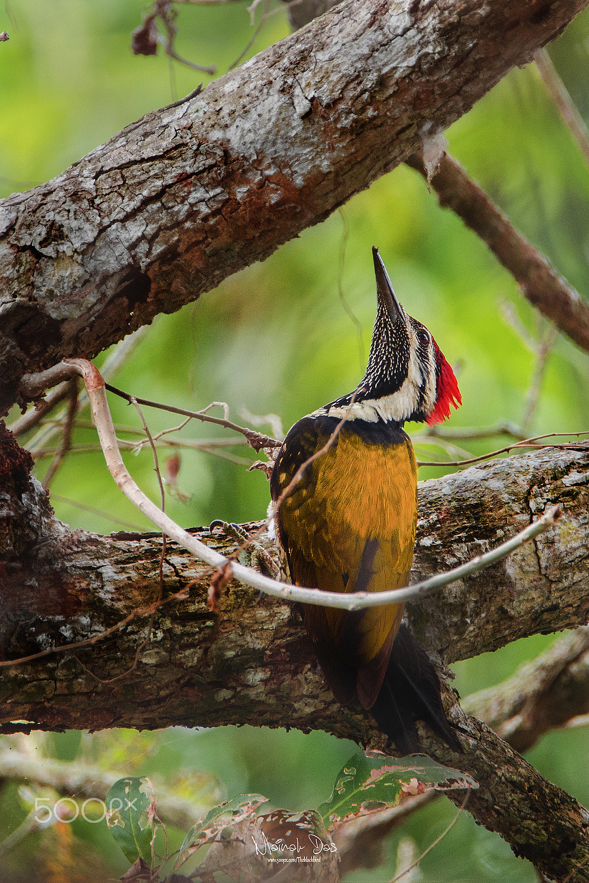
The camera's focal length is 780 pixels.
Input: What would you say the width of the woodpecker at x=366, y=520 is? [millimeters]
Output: 73
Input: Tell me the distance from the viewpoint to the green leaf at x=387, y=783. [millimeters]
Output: 369
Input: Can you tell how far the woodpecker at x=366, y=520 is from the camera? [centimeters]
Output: 39.0
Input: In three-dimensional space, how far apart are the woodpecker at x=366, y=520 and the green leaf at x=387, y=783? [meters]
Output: 0.125
